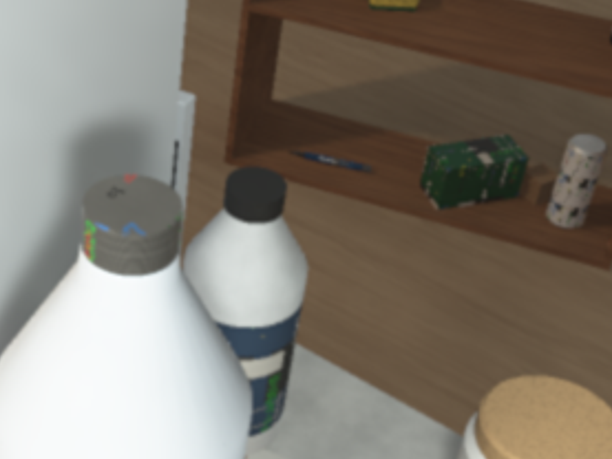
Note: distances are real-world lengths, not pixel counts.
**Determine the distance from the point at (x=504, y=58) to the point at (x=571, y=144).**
~0.18 metres

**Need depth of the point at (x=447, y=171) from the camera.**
~2.04 metres

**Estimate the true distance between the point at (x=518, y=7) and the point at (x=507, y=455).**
~1.47 metres

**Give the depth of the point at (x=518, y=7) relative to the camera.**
~2.04 metres

